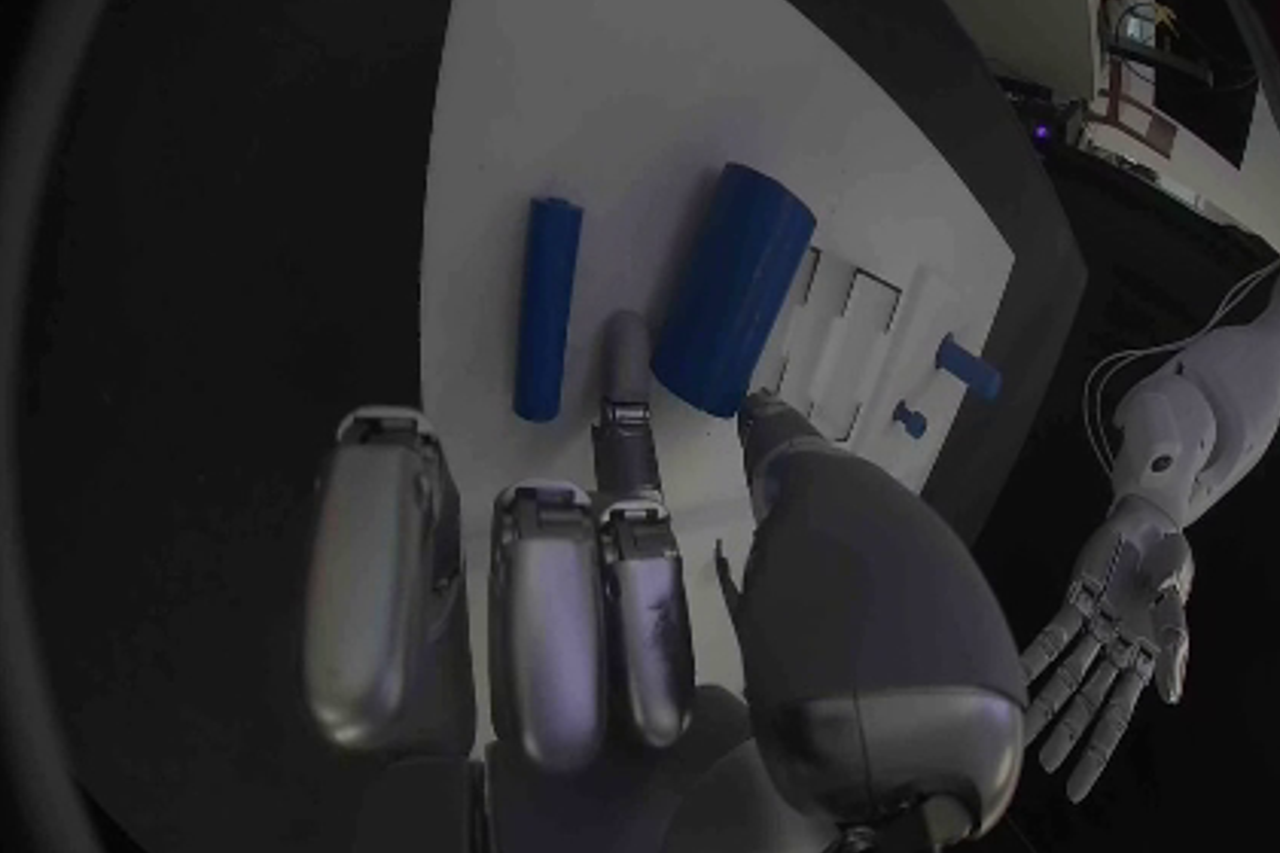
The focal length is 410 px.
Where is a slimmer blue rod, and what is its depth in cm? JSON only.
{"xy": [547, 303], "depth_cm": 10.3}
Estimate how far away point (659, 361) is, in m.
0.124
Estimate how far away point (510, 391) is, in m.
0.117
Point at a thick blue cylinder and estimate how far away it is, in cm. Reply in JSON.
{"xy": [729, 290], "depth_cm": 11.3}
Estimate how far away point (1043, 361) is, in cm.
44.0
